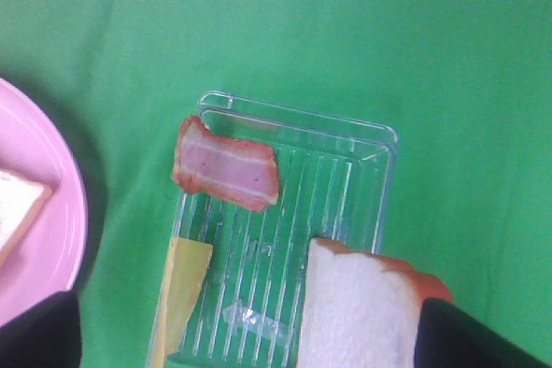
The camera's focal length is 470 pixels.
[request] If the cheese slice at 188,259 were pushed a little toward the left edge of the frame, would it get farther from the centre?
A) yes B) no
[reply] A) yes
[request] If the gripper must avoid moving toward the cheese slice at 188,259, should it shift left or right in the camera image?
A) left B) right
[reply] B) right
